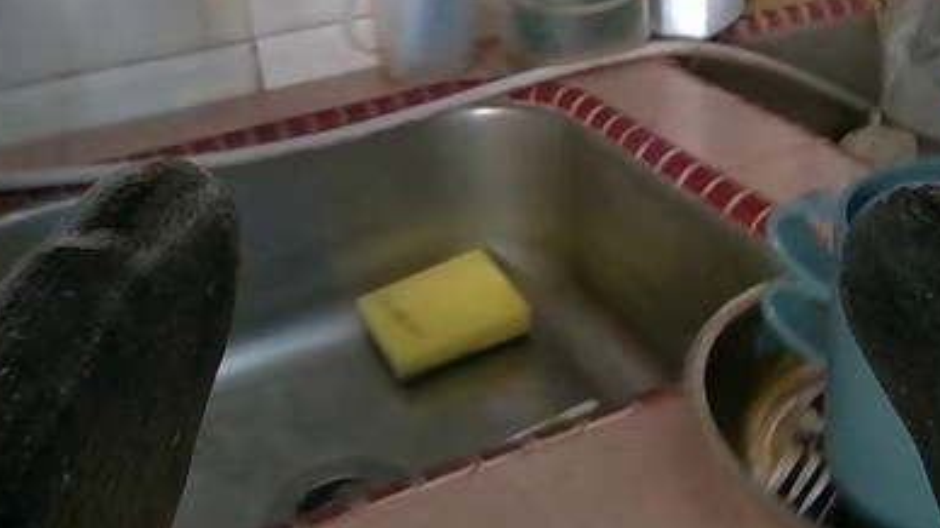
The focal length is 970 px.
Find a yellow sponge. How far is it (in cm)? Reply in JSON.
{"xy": [459, 308], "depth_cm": 61.7}
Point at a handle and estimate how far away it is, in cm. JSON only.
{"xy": [793, 308], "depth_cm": 29.4}
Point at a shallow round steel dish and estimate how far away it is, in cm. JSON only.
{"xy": [754, 398], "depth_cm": 30.4}
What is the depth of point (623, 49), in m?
0.630
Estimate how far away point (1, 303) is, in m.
0.069
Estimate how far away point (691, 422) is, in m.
0.315
